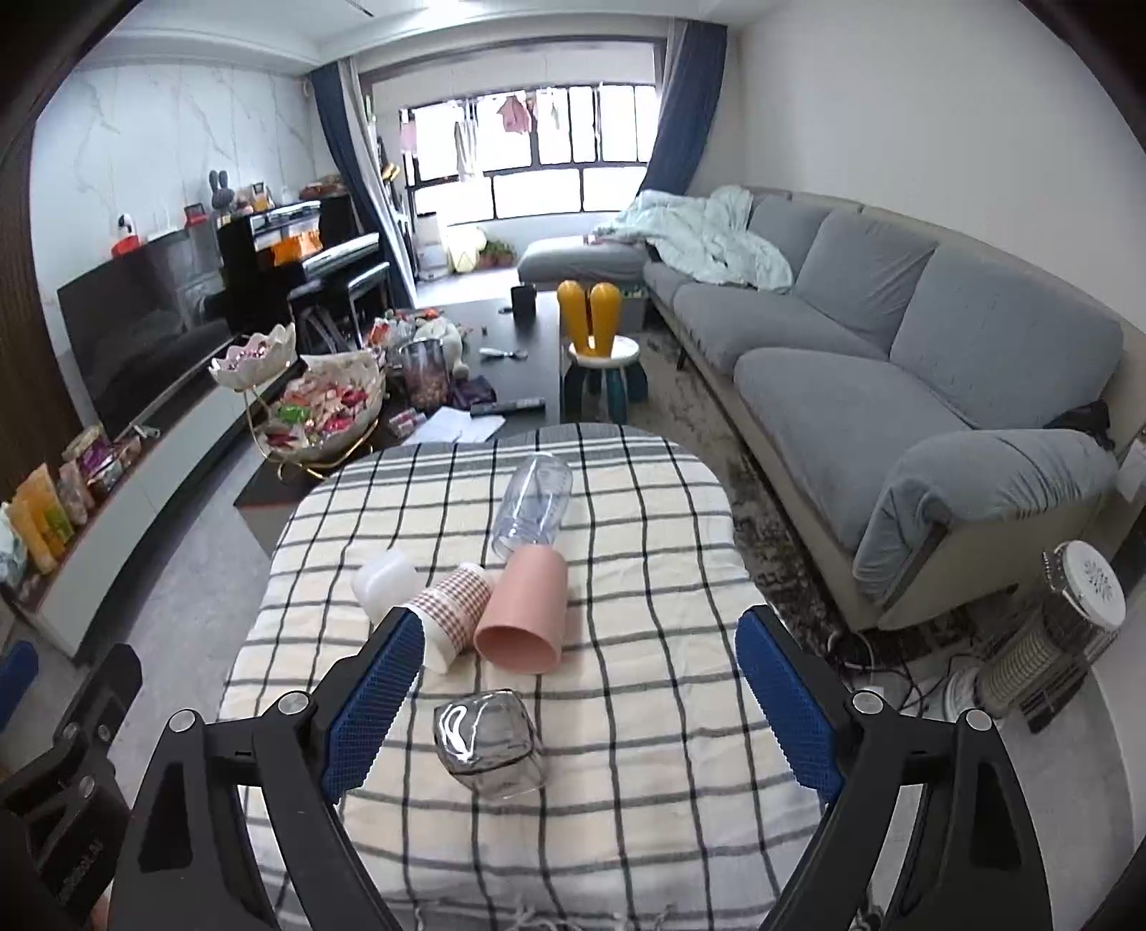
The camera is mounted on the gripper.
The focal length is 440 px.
Q: What are the camera-frame x, y, z coordinates of the pink cup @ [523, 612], in cm? The axes are x right, y down, z forward.
A: (-4.5, 9.5, 34.0)
